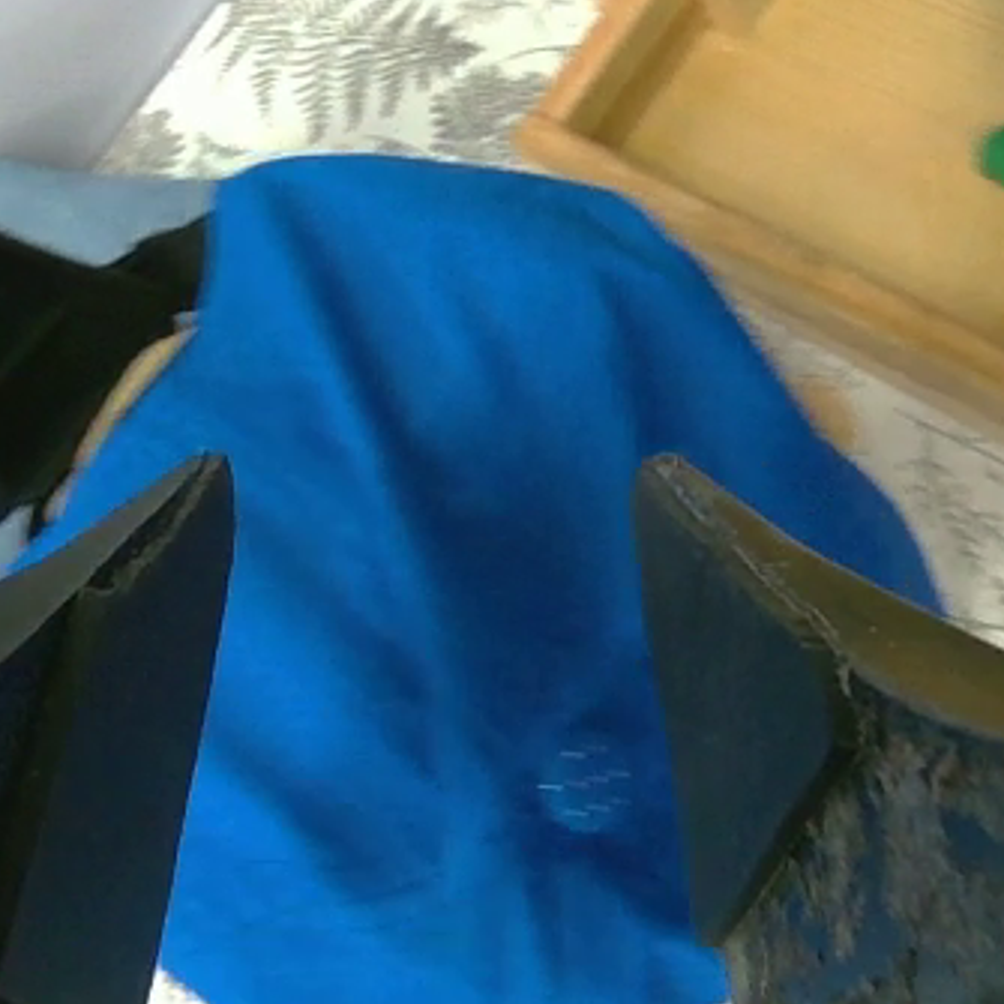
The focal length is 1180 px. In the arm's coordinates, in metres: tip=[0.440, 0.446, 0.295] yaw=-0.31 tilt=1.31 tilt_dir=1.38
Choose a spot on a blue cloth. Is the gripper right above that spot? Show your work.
Blue cloth: pixel (436, 370)
Going straight down, the gripper lands at: (559, 568)
Gap right in the picture ~ -0.020 m
Gap up in the picture ~ 0.036 m
Picture right, in the arm's axes = (cos(yaw), sin(yaw)) = (cos(-0.31), sin(-0.31)) = (0.952, -0.305)
Picture up, in the arm's axes = (-sin(yaw), cos(yaw)) = (0.305, 0.952)
Move = gap right * picture right + gap up * picture up = -0.020 * (0.952, -0.305) + 0.036 * (0.305, 0.952) = (-0.008, 0.040) m
New position = tip + move = (0.440, 0.446) + (-0.008, 0.040) = (0.432, 0.486) m
Length of the move = sqrt((-0.008)**2 + 0.040**2) = 0.041 m
Lined up (within 0.02 m)? 0.041 >= 0.02, so no
